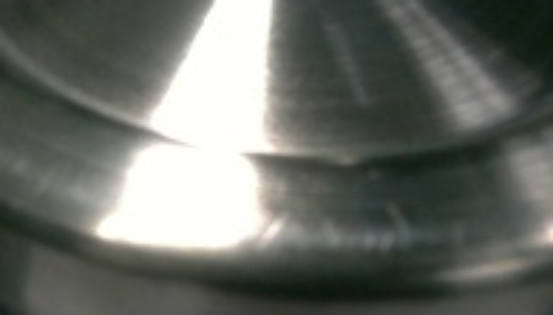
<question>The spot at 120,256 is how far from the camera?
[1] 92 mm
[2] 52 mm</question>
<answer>2</answer>
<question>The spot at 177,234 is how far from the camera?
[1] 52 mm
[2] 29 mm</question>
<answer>1</answer>
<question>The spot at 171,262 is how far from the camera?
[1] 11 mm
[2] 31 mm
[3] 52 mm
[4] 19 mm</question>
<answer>3</answer>
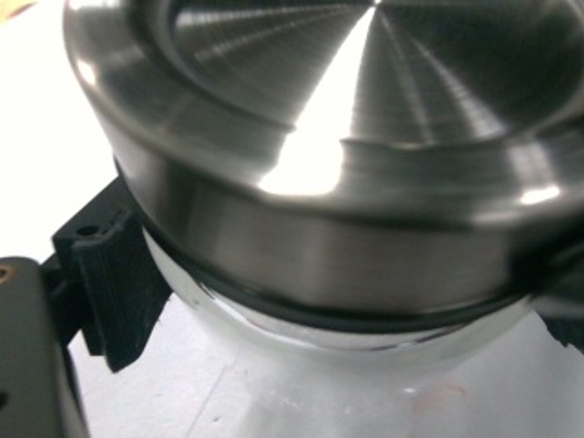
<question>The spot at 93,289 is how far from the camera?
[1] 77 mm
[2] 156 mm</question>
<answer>1</answer>
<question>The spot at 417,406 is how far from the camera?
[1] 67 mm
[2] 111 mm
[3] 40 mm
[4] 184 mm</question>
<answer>4</answer>
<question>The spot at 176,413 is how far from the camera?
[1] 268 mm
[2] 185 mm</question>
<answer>2</answer>
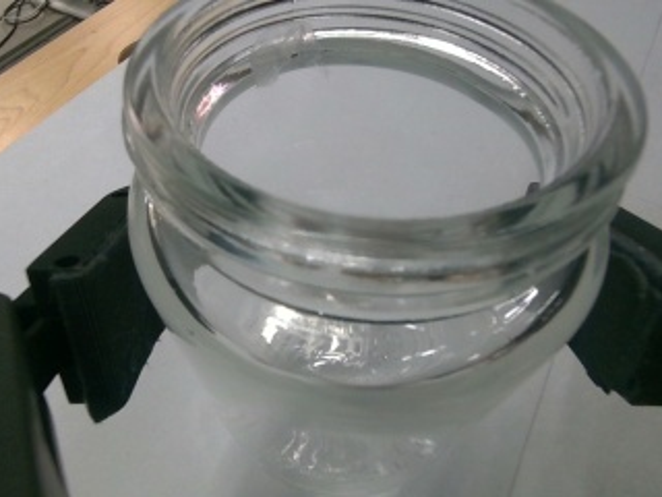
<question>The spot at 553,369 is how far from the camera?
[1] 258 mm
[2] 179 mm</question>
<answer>2</answer>
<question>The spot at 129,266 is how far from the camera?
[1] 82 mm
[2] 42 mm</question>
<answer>1</answer>
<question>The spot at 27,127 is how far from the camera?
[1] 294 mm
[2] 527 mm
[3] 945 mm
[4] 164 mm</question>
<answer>1</answer>
